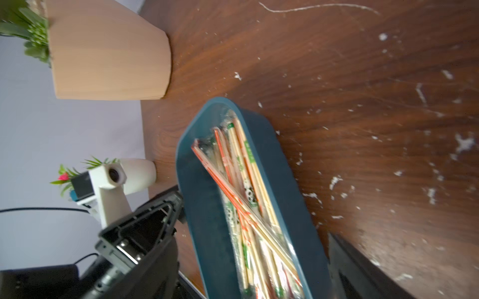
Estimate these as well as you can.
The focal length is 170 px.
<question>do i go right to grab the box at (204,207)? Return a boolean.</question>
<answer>False</answer>
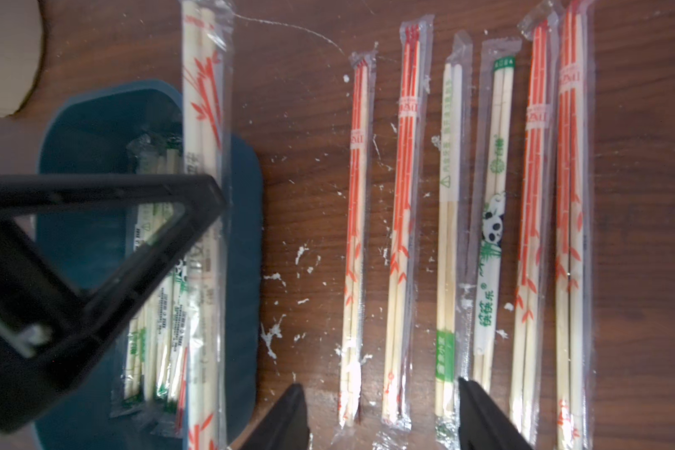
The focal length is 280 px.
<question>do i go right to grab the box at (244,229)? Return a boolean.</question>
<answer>False</answer>
